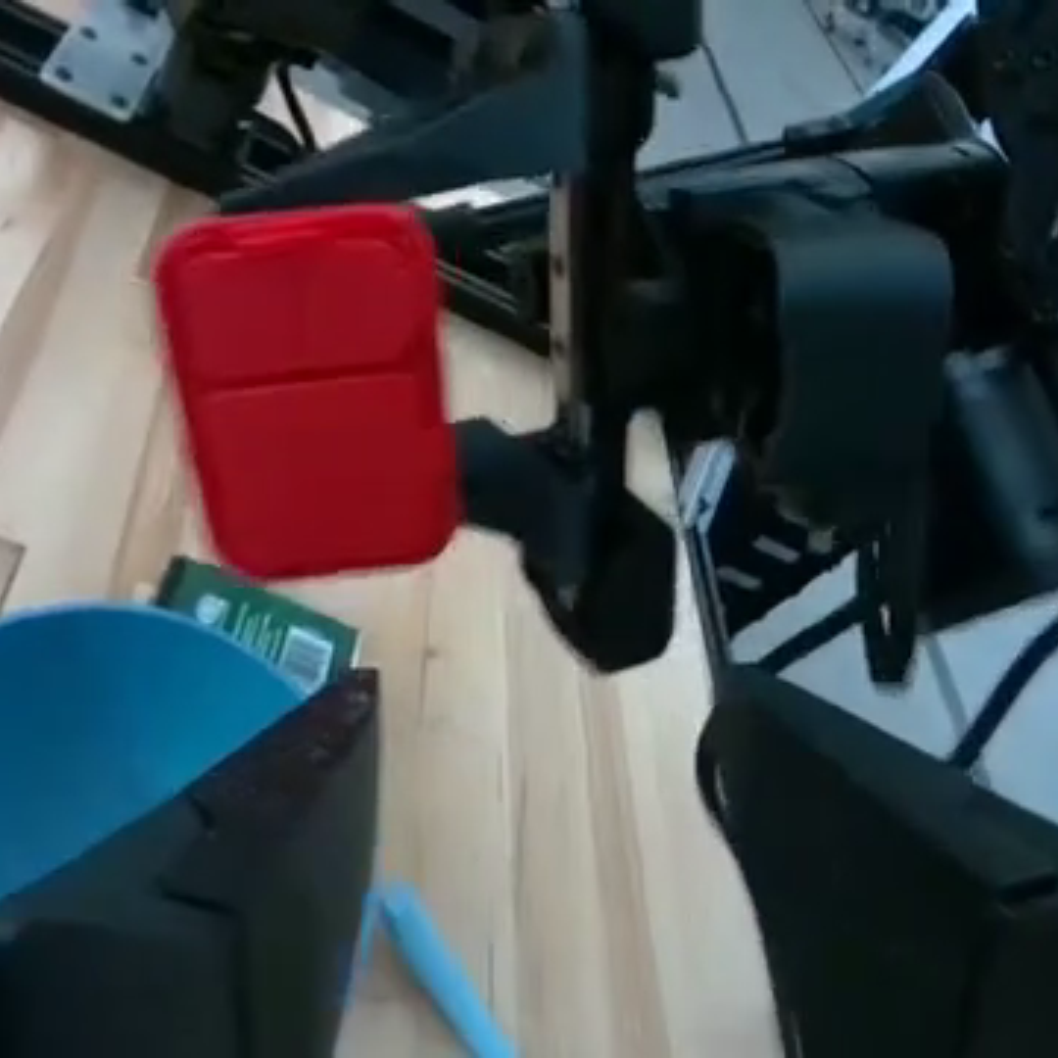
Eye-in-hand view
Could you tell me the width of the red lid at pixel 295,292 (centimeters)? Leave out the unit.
4.4

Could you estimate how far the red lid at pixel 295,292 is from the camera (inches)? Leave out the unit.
6.1

